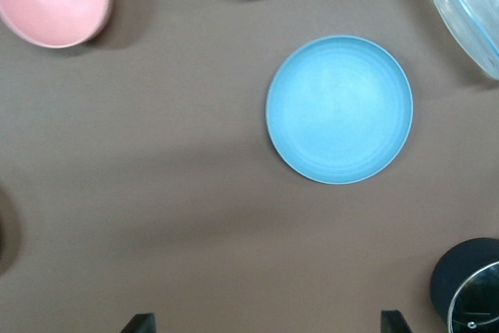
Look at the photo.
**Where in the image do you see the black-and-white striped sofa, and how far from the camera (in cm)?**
I don't see a black-and-white striped sofa.

